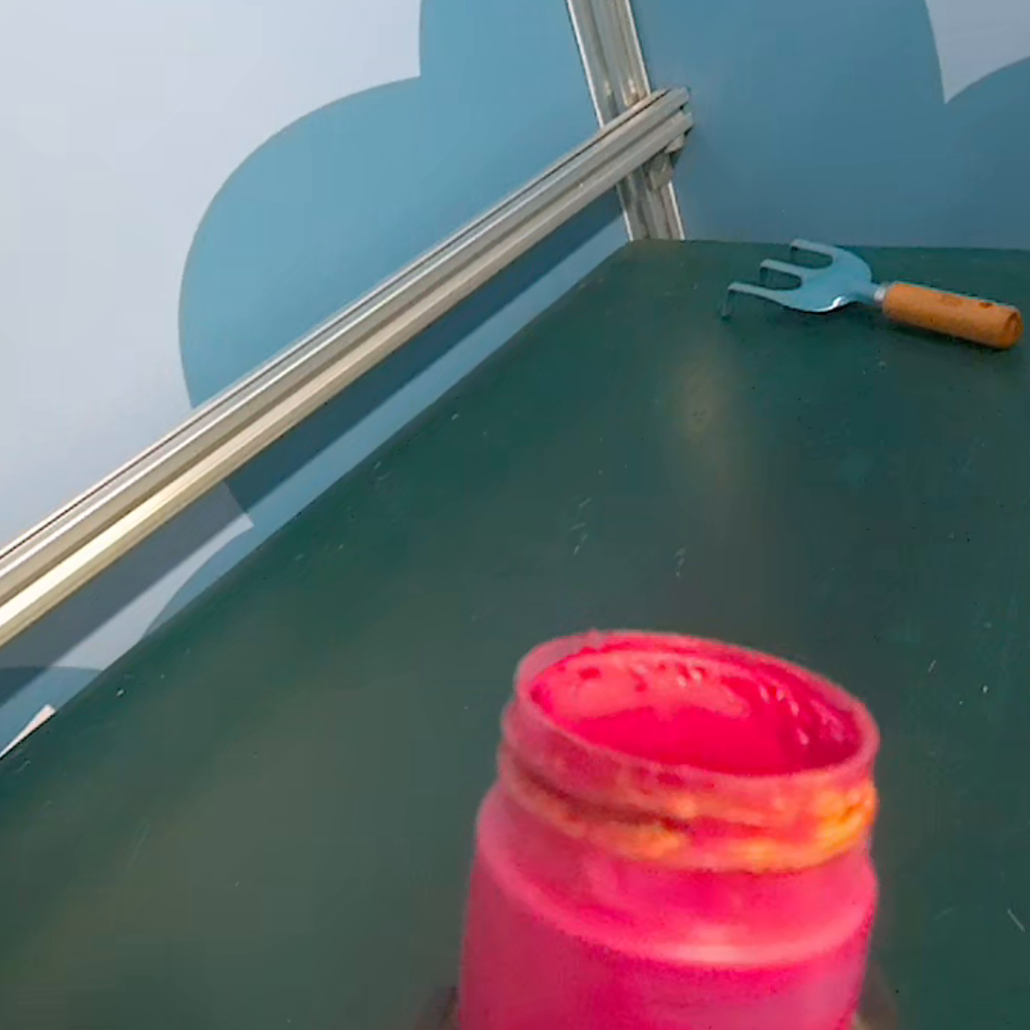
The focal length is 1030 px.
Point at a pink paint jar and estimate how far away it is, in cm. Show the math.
Location: (670, 855)
Edges: (468, 911), (864, 960)
Apparent span = sqrt((864 - 468)^2 + (960 - 911)^2) = 399 px
True span ≈ 2.8 cm
Distance from the camera = focal length * true span / apparent span = 1030 * 2.8 / 399 = 7.2 cm
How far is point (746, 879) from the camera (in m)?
0.068
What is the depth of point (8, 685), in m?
0.510
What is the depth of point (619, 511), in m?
0.522
